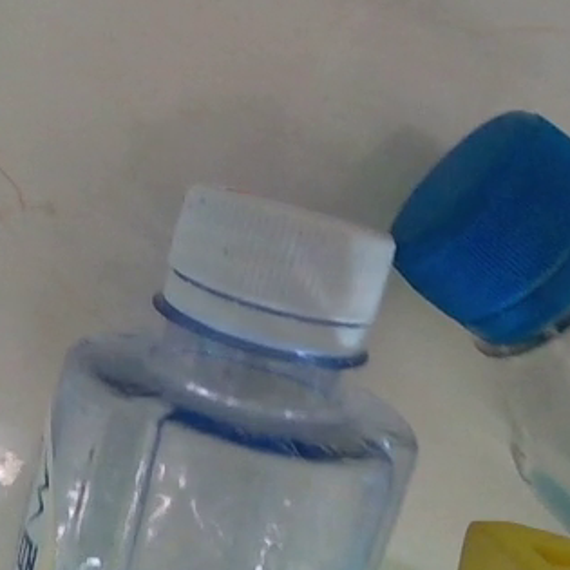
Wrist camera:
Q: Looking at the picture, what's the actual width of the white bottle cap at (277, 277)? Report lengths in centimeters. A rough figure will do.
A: Approx. 2 centimeters.
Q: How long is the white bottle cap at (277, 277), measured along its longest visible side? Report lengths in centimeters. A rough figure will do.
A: Approx. 3 centimeters.
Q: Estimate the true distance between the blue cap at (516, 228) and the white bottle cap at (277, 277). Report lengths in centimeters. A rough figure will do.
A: Approx. 3 centimeters.
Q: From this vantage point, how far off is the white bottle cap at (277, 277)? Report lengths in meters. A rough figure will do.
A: Approx. 0.09 meters.
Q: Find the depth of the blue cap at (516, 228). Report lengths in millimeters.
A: Approx. 92 millimeters.
